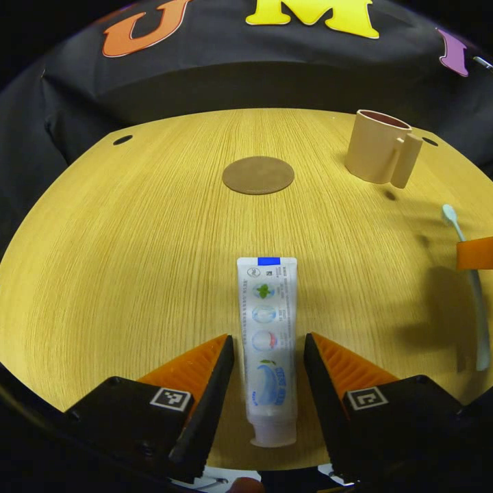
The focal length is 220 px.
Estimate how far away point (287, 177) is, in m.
0.25
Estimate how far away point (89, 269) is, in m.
0.17
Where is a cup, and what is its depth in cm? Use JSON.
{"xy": [385, 144], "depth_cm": 21.1}
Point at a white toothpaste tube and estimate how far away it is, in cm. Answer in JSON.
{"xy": [266, 375], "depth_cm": 11.7}
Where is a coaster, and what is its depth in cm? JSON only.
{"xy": [257, 175], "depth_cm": 25.4}
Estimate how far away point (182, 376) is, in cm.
8.5
